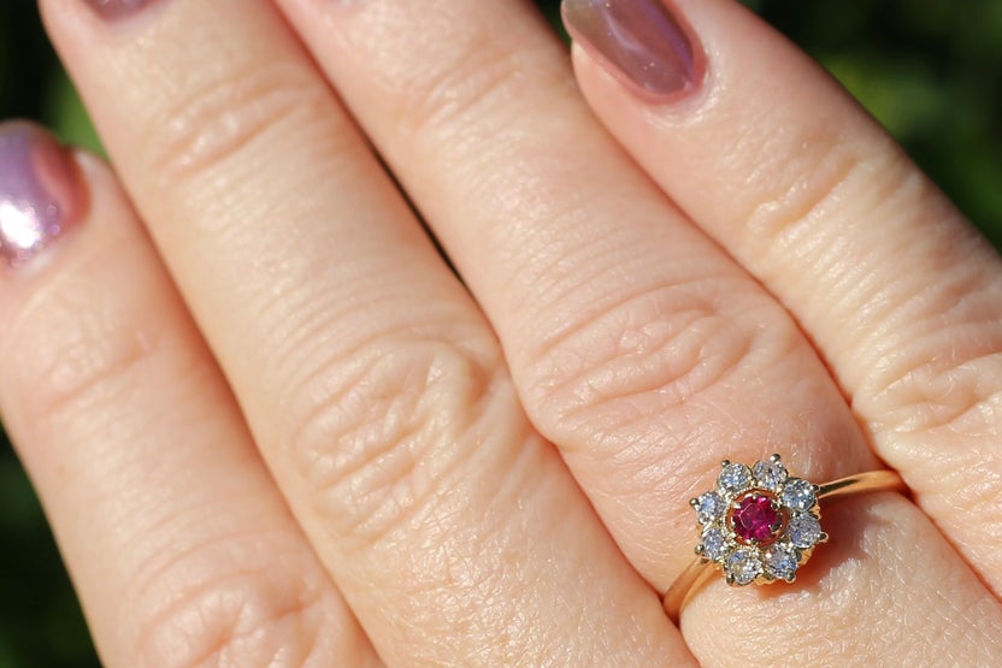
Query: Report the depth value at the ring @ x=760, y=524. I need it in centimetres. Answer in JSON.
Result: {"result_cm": 20.0}
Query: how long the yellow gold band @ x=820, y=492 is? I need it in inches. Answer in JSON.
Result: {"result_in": 0.8}
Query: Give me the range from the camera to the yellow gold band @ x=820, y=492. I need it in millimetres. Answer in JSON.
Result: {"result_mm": 203}
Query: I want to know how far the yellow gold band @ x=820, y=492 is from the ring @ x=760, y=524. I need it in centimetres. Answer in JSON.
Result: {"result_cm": 0.6}
